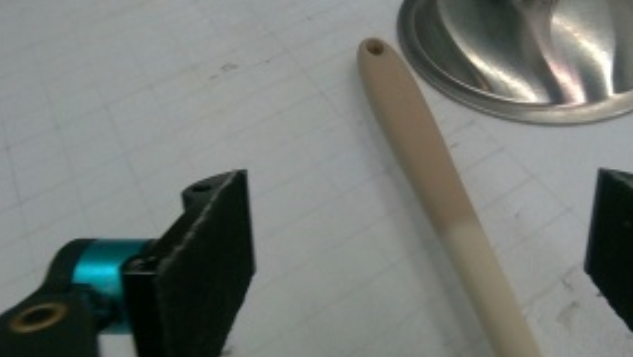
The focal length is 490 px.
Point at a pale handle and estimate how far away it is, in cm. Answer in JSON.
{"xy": [404, 117], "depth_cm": 20.6}
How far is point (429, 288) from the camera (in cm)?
17.4
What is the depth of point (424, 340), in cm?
16.3
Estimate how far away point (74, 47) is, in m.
0.276
